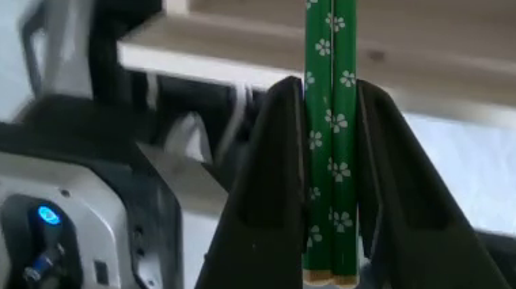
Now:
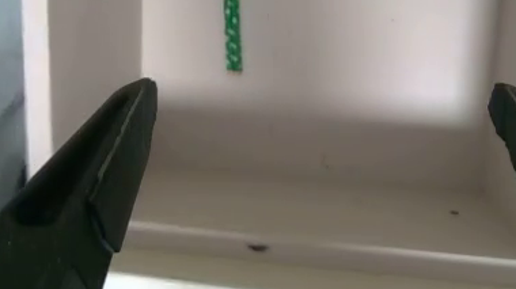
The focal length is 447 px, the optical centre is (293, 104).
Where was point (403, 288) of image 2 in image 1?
[504, 97]
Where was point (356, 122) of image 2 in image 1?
out of view
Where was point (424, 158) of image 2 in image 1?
out of view
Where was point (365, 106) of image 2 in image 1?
out of view
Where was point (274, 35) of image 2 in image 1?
out of view
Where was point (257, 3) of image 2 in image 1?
out of view
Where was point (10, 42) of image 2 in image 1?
out of view
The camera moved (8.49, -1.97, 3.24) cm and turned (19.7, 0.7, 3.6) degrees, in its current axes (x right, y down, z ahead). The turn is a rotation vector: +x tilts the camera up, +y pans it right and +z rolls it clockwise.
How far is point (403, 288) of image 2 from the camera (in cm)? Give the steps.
In image 1: (504, 97)
Lens distortion: small
Corrected for the turn = (504, 97) rotated by (-19.7, -0.7, -3.6) degrees = (512, 241)
Parallax in x = 512 − 403 = 109 px
Pixels from centre = 512 − 293 = 219 px
Depth = (focal length × move right − pixels from centre × move ahead) / parallax = (447 × 8.49 − 219 × 3.24) / 109 = (3795.03 − 709.56) / 109 = 3085.47 / 109 = 28.3 cm
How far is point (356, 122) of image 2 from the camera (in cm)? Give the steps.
In image 1: out of view, so can't triangulate
Estimated depth ≈ 41.8 cm
